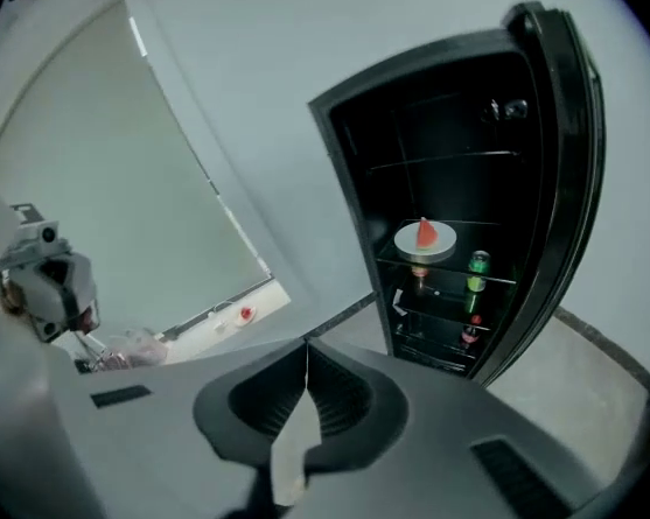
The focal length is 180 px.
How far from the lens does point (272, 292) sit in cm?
97.0

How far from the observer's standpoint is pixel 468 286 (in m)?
0.47

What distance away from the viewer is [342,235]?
0.86 m

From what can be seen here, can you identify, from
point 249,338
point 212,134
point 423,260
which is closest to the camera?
point 423,260

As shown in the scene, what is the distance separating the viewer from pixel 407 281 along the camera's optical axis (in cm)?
60.0

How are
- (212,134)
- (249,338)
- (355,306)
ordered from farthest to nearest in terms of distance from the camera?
1. (355,306)
2. (249,338)
3. (212,134)

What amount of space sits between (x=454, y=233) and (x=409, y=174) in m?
0.23

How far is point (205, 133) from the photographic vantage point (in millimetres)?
487

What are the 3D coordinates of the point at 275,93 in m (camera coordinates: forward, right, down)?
(0.518, -0.182, -0.651)

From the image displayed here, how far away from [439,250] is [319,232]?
53.7 cm

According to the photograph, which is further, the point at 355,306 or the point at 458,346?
the point at 355,306

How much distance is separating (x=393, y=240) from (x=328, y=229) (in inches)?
15.59

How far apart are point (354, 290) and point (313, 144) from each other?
794 millimetres

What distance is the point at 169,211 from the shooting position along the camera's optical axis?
24.94 inches

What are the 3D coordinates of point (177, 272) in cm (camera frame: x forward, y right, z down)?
(75.3, -77.0, 7.2)

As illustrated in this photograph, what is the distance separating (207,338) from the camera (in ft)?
2.81

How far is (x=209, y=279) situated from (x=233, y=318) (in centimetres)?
26.5

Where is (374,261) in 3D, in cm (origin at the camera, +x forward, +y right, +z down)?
(44.6, 12.6, 0.6)

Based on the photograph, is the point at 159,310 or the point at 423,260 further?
the point at 159,310

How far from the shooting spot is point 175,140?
525mm

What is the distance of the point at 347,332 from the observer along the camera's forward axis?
102.6 centimetres

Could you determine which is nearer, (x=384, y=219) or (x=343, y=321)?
(x=384, y=219)

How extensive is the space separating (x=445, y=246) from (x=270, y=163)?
2.158ft
